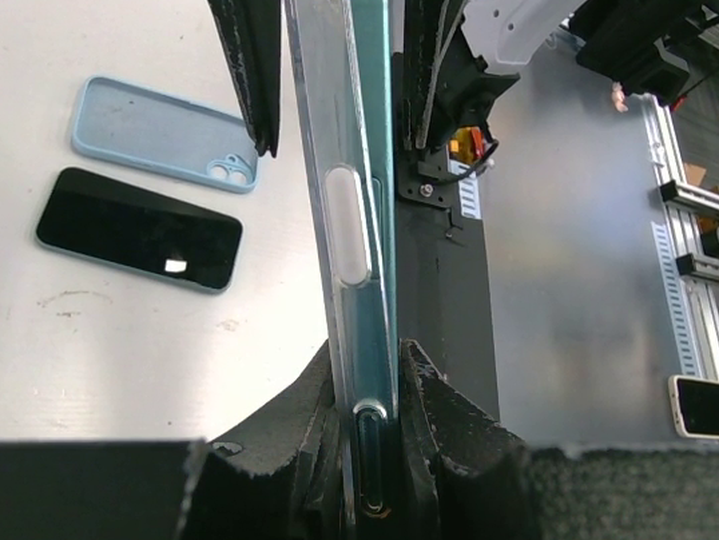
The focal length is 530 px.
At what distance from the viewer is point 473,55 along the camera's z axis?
47.3cm

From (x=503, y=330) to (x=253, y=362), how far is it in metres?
0.276

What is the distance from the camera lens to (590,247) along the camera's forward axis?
67.6 centimetres

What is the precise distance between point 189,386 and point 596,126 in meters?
0.685

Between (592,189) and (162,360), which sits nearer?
(162,360)

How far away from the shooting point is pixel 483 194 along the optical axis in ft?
2.036

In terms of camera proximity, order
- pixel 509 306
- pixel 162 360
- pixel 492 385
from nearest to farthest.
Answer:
pixel 162 360 → pixel 492 385 → pixel 509 306

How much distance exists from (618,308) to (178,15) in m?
0.604

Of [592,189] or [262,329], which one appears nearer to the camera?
[262,329]

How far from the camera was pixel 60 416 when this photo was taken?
365 mm

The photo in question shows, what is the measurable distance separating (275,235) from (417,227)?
0.157m

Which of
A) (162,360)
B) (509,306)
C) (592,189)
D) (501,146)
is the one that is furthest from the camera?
(592,189)

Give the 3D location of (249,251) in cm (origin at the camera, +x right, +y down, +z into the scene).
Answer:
(-9.7, -1.6, 46.5)

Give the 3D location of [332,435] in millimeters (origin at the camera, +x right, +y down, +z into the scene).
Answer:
(-4, 26, 83)

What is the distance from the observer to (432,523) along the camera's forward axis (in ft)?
0.177

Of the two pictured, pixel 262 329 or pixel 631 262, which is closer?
pixel 262 329

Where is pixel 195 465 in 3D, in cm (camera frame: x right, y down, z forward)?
(-1.0, 1.2, 3.3)

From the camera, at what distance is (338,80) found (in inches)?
3.72

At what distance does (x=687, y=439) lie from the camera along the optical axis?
624mm

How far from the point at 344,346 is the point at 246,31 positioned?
0.105 m

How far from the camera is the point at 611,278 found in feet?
2.213

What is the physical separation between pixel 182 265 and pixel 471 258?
305 mm

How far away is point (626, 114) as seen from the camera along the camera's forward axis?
2.716ft
